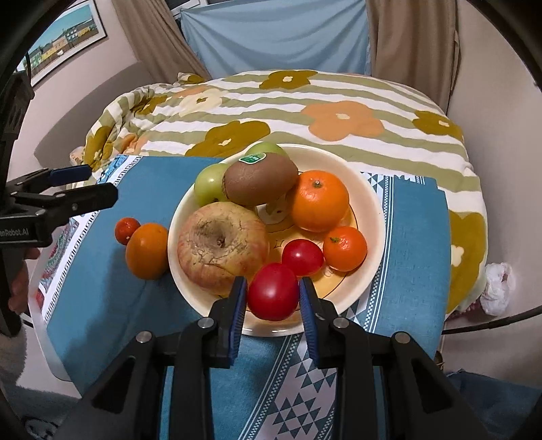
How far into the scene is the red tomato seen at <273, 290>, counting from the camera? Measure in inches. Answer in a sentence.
The red tomato seen at <273, 290> appears at a camera distance of 4.2 in.
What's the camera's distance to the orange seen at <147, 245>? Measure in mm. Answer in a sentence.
The orange seen at <147, 245> has a depth from the camera of 168 mm.
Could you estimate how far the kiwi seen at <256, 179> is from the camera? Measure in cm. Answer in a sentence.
From where the picture was taken, the kiwi seen at <256, 179> is about 14.6 cm away.
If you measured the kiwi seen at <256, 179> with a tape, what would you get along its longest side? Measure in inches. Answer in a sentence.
The physical length of the kiwi seen at <256, 179> comes to roughly 2.4 in.
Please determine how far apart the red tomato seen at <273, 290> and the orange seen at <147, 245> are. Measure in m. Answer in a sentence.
A straight line from the red tomato seen at <273, 290> to the orange seen at <147, 245> would be 0.133 m long.
